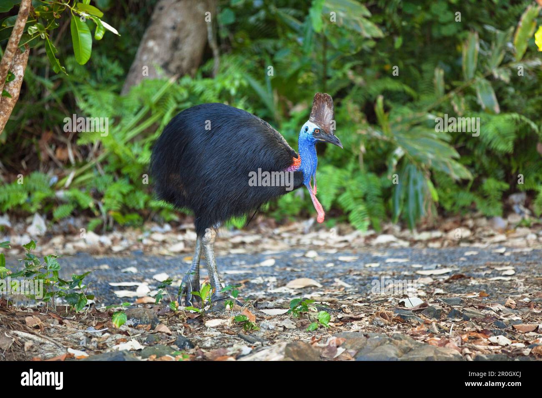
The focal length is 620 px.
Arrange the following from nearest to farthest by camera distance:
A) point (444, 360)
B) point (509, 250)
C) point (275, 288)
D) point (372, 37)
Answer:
point (444, 360)
point (275, 288)
point (509, 250)
point (372, 37)

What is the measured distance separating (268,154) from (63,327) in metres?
1.62

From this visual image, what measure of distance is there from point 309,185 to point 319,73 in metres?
3.86

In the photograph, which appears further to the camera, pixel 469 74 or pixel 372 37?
pixel 372 37

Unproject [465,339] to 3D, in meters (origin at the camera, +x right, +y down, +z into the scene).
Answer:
(1.02, 0.74, 3.23)

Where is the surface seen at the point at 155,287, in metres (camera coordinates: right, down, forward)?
(-0.87, 0.67, 4.64)

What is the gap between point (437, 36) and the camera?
795 centimetres

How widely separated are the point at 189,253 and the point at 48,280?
8.53 feet

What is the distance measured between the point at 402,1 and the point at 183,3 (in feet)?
8.87

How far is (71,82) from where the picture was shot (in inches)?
299

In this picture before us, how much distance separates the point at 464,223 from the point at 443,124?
3.87 feet

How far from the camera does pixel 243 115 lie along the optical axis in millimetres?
4215

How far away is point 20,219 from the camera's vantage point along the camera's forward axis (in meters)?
6.77

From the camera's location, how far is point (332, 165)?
24.9 feet

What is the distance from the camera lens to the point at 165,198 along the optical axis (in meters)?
4.43

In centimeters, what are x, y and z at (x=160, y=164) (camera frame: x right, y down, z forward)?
(-78, -24, 436)

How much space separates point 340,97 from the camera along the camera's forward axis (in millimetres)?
8352

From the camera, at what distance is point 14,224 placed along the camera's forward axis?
6680 mm

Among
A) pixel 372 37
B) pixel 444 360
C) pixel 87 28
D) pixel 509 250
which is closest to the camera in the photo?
pixel 444 360

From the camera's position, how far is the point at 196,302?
4.22m

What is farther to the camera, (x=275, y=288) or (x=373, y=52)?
(x=373, y=52)

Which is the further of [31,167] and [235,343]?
[31,167]

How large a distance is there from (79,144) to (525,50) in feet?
17.5
